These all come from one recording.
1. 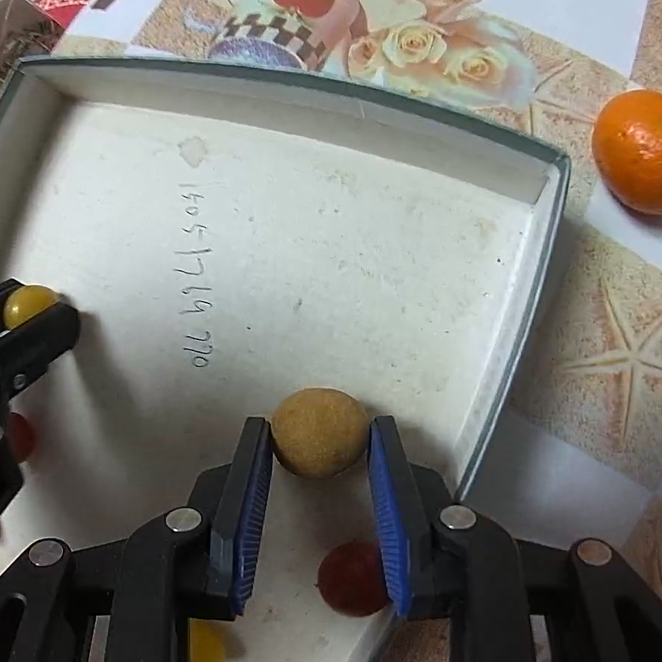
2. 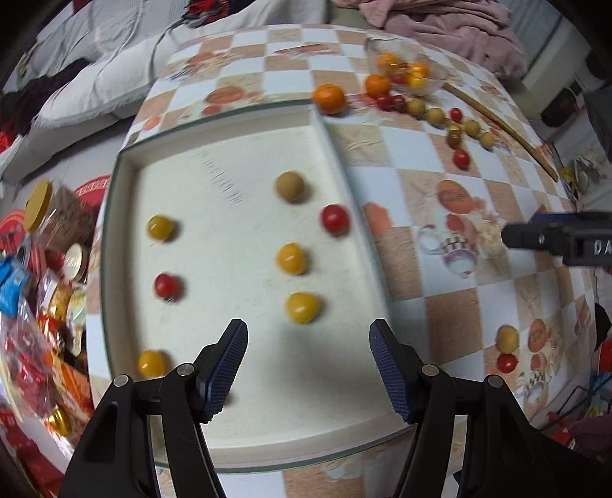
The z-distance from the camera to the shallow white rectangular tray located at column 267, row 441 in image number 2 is 14.1 cm.
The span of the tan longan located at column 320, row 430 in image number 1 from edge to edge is 2.5 cm.
